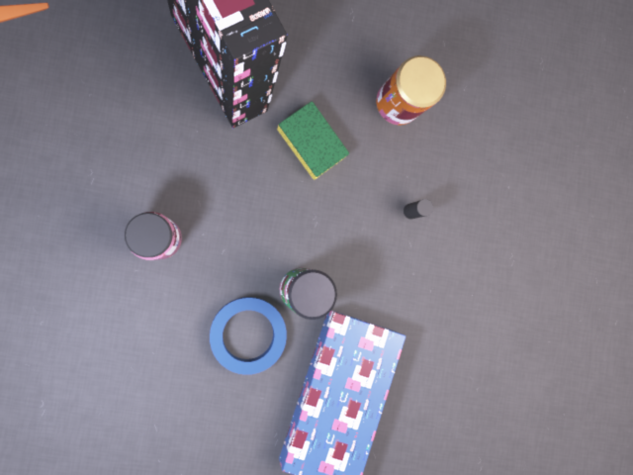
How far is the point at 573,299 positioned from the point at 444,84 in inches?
16.99

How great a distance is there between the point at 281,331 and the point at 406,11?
55.0 centimetres

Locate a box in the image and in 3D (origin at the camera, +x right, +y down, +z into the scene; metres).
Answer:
(341, 398), at (0.037, 0.234, 0.765)

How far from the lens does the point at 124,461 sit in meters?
0.761

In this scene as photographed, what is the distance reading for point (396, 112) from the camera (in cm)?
79.2

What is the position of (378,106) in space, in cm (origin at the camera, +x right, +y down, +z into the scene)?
(9.8, -20.7, 83.3)

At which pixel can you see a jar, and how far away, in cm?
[152, 236], 66.0 cm

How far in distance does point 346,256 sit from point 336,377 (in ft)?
0.606

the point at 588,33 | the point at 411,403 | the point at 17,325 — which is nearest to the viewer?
the point at 17,325

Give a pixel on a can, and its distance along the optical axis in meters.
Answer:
[410,90], 0.738 meters

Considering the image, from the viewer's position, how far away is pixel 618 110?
916mm

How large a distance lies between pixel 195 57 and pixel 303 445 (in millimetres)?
589

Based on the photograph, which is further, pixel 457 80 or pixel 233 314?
pixel 457 80

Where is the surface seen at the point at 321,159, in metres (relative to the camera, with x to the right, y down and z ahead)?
(0.008, -0.117, 0.795)

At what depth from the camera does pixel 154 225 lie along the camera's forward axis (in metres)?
0.661

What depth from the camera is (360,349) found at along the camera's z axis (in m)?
0.772

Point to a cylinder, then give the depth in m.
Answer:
(418,209), 0.782 m

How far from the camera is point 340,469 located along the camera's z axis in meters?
0.761

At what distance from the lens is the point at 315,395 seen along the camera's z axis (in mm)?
759

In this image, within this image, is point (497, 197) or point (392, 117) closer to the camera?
point (392, 117)

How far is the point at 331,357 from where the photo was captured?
0.765 metres
